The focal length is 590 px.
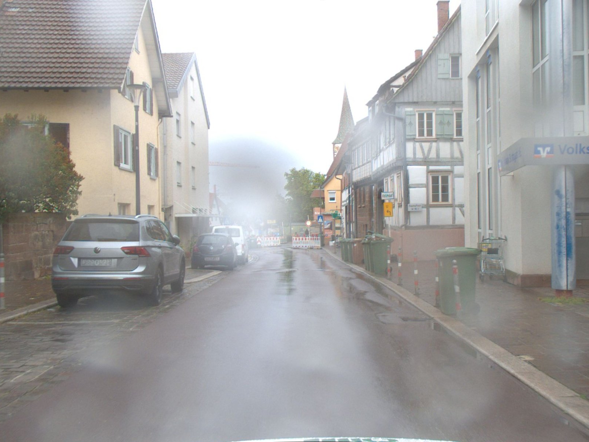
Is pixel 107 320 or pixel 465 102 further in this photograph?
pixel 465 102

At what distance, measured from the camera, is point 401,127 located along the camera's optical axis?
26.0 meters

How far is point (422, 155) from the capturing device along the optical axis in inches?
1020

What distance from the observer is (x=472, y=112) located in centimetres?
2022

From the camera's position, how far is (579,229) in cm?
1087

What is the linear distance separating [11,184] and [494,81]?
12976 mm

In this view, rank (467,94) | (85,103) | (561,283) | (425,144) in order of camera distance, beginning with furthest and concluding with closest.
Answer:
(425,144) > (85,103) > (467,94) > (561,283)

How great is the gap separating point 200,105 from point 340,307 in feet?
108

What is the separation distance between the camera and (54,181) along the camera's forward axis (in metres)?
15.1

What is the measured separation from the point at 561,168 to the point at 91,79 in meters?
17.5

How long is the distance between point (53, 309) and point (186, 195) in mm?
27128

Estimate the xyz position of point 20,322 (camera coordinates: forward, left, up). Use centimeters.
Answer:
(940, 424, -150)

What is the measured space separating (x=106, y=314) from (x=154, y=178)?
19552 mm

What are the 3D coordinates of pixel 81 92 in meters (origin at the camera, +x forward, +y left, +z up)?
(22.95, 8.08, 4.67)

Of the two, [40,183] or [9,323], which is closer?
[9,323]

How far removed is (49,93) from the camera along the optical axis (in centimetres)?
2282

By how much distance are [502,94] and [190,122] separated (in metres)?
25.9

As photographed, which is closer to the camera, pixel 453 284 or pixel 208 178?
pixel 453 284

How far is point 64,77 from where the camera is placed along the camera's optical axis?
22.4 metres

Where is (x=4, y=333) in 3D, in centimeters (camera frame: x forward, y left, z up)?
(854, 406, -150)

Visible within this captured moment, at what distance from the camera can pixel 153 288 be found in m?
10.7

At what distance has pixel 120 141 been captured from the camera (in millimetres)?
23737

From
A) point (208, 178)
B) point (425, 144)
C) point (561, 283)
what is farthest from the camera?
point (208, 178)
